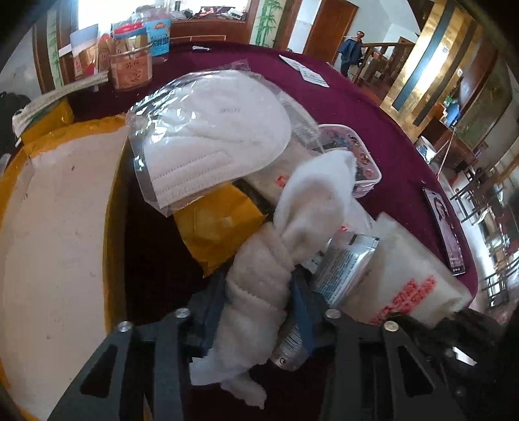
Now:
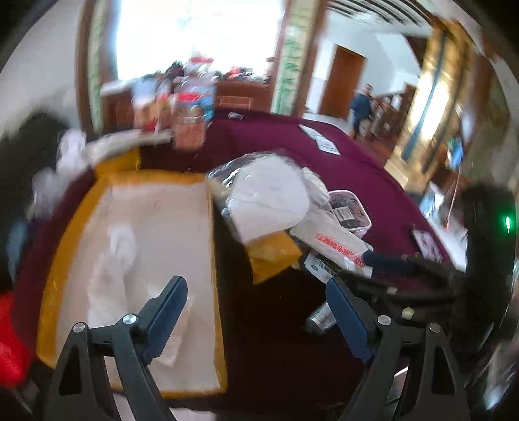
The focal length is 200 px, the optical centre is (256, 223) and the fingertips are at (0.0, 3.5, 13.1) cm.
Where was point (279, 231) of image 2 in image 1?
[227, 182]
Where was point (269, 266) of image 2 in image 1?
[214, 249]
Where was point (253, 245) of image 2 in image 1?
[181, 214]
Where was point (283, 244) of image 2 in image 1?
[230, 207]
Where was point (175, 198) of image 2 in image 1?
[91, 154]
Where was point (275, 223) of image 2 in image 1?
[222, 168]
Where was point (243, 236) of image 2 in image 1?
[160, 198]
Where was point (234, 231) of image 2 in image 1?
[149, 192]
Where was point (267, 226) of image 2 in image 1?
[206, 174]
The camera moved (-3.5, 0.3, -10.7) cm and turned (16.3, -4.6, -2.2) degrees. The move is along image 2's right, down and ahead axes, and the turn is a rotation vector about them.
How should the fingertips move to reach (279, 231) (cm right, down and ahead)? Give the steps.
In image 1: (227, 182)
Lens distortion: small
With the camera's turn undone = (227, 182) rotated by (-16.3, 4.6, 2.2) degrees = (244, 239)
Shift in x = 244 − 279 = -35 px
Pixels from centre = 244 − 256 = -12 px
Depth = (focal length × move right − pixels from centre × move ahead) ÷ shift = (200 × (-3.5) − (-12) × (-10.7)) ÷ (-35) = (-700 − 128.4) ÷ (-35) = -828.4 ÷ (-35) = 23.7 cm
Right of the camera = (x − centre x) × depth ÷ focal length = (279 − 256) × 23.7 ÷ 200 = 2.7 cm
Down from the camera = (y − centre y) × depth ÷ focal length = (231 − 223) × 23.7 ÷ 200 = 0.9 cm
From the fingertips = (right, down, depth) − fingertips = (2.7, 0.9, 23.7) − (0.0, 3.5, 13.1) = (2.7, -2.6, 10.6) cm
Would closing now pinch that exact spot? no
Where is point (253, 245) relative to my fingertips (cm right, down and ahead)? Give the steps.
In image 1: (181, 214)
Lens distortion: small
With the camera's turn undone = (181, 214) rotated by (-16.3, 4.6, 2.2) degrees = (197, 269)
Shift in x = 197 − 253 = -56 px
Pixels from centre = 197 − 256 = -59 px
Depth = (focal length × move right − pixels from centre × move ahead) ÷ shift = (200 × (-3.5) − (-59) × (-10.7)) ÷ (-56) = (-700 − 631.3) ÷ (-56) = -1331.3 ÷ (-56) = 23.8 cm
Right of the camera = (x − centre x) × depth ÷ focal length = (253 − 256) × 23.8 ÷ 200 = -0.4 cm
Down from the camera = (y − centre y) × depth ÷ focal length = (245 − 223) × 23.8 ÷ 200 = 2.6 cm
From the fingertips = (right, down, depth) − fingertips = (-0.4, 2.6, 23.8) − (0.0, 3.5, 13.1) = (-0.4, -0.9, 10.7) cm
Would closing now pinch that exact spot? no
